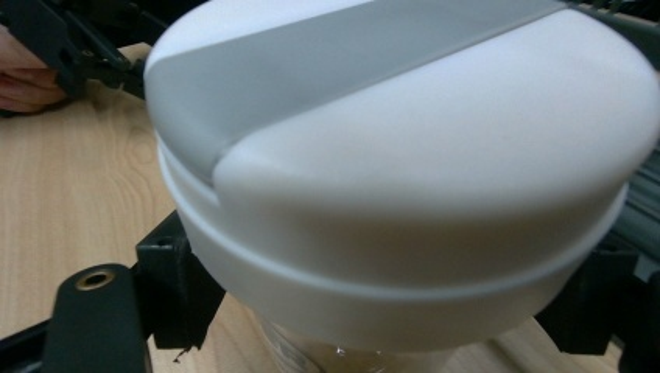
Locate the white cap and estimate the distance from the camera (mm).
(405, 177), 41 mm
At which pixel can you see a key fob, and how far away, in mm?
I don't see the key fob anywhere in the frame.
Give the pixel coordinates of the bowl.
I don't see a bowl.
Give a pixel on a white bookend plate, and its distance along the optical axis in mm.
I don't see any white bookend plate in this image.
